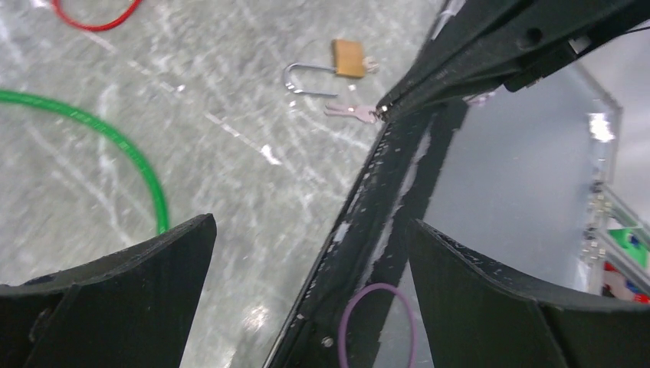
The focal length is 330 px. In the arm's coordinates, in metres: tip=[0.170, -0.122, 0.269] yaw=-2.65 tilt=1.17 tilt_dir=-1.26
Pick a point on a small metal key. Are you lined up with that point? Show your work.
Small metal key: at (359, 111)
Where the gripper would land, going straight down: (229, 251)
Error right in the image ≈ 0.178 m
Error up in the image ≈ 0.216 m
Image right, in the arm's axes = (cos(yaw), sin(yaw)) = (cos(-2.65), sin(-2.65)) = (-0.882, -0.472)
Image up, in the arm's axes = (-sin(yaw), cos(yaw)) = (0.472, -0.882)
Move = error right × image right + error up × image up = 0.178 × (-0.882, -0.472) + 0.216 × (0.472, -0.882) = (-0.055, -0.275) m
Goal = tip + move = (0.170, -0.122) + (-0.055, -0.275) = (0.115, -0.397) m
Length of the move = √((-0.055)² + (-0.275)²) = 0.280 m
Lined up (within 0.02 m)? 0.280 ≥ 0.02, so no
